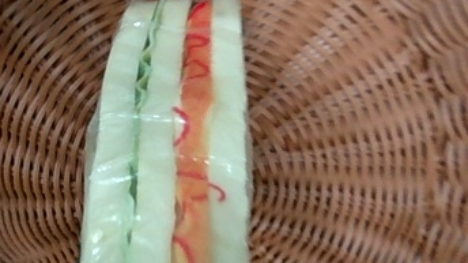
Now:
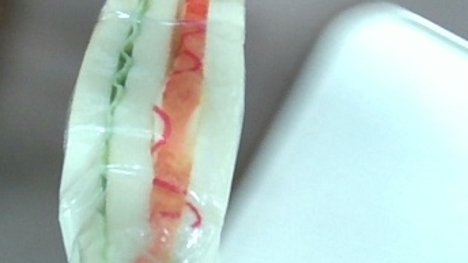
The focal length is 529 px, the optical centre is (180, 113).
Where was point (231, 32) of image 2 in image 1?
moved
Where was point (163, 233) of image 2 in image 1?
moved
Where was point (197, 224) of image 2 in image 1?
moved
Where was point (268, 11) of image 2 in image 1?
out of view
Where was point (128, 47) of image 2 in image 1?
moved
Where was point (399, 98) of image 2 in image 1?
out of view
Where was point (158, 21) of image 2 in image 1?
moved
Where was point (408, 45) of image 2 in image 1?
out of view
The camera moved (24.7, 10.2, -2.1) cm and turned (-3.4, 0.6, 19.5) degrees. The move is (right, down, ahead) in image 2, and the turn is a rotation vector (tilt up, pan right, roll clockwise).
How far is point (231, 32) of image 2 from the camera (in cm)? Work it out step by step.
Match in image 1: it moved, so can't triangulate
Depth by eye ≈ 16.3 cm
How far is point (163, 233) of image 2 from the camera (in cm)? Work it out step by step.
Match in image 1: it moved, so can't triangulate
Depth by eye ≈ 13.1 cm
